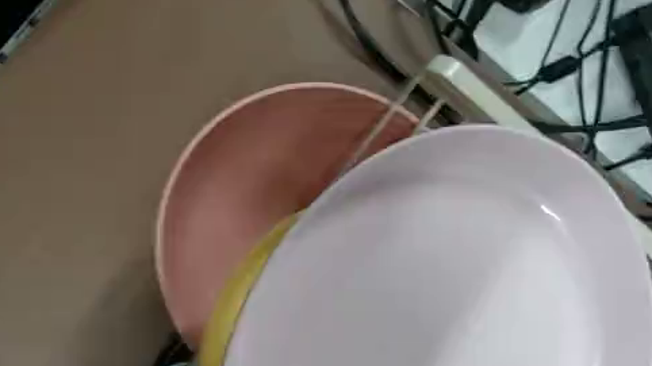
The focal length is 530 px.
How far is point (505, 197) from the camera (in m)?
0.18
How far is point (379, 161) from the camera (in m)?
0.15
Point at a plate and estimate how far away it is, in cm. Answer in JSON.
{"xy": [443, 336], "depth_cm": 18.1}
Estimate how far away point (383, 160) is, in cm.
15.3
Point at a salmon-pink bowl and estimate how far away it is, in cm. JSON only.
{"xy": [268, 154], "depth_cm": 38.6}
